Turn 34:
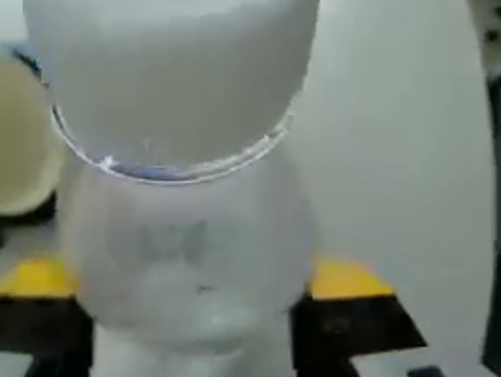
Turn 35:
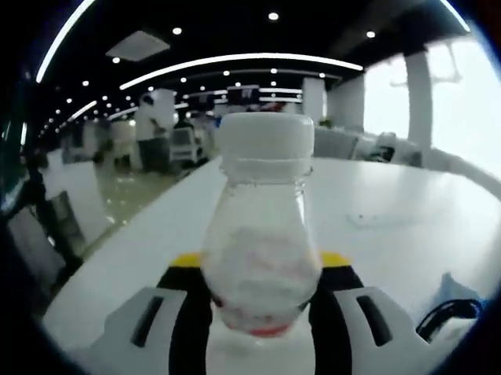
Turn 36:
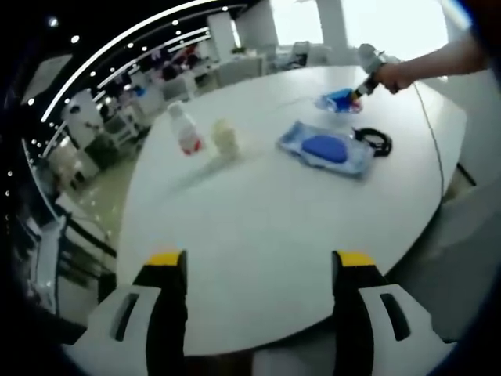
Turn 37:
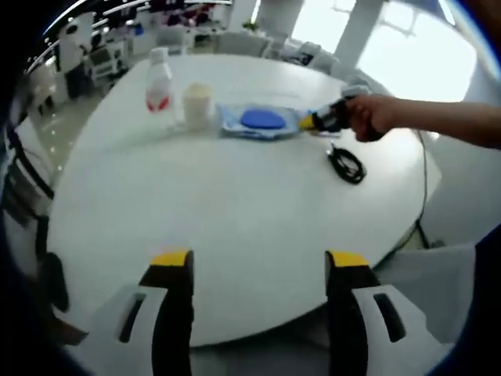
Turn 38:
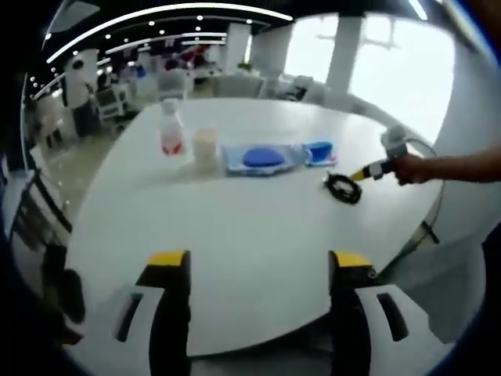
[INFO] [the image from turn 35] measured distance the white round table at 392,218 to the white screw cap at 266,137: 40.7 centimetres
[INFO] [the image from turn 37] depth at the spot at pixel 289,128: 36.8 centimetres
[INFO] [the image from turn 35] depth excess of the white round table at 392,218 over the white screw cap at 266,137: 22.5 centimetres
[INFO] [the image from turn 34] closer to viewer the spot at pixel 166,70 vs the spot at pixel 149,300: The spot at pixel 166,70
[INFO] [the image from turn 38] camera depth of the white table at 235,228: 28.1 centimetres
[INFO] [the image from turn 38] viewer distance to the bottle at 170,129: 28.5 centimetres
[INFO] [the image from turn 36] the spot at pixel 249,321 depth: 16.4 centimetres
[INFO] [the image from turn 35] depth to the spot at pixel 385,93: 231.8 centimetres
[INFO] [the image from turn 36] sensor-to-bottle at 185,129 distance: 29.5 centimetres
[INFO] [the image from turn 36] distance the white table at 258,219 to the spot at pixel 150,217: 24.9 centimetres
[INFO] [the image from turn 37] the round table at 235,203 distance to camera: 24.5 centimetres
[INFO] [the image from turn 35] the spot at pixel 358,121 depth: 370.7 centimetres
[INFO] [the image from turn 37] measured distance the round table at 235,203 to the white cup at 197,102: 19.3 centimetres
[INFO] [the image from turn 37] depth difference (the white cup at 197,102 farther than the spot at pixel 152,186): 3.6 centimetres
